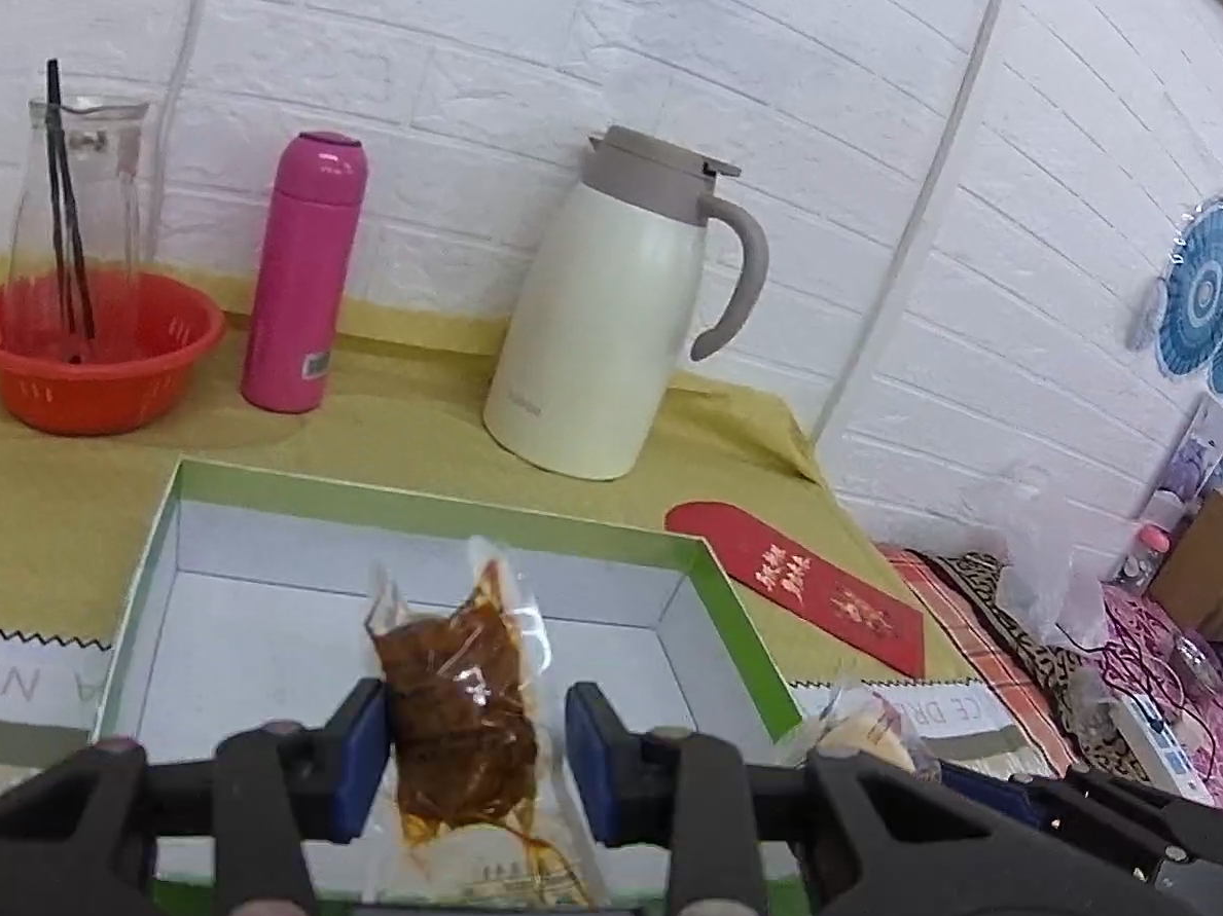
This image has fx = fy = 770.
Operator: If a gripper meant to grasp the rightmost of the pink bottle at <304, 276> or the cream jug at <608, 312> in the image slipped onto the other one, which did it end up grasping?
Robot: The pink bottle
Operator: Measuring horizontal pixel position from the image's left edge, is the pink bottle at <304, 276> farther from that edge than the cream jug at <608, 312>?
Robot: No
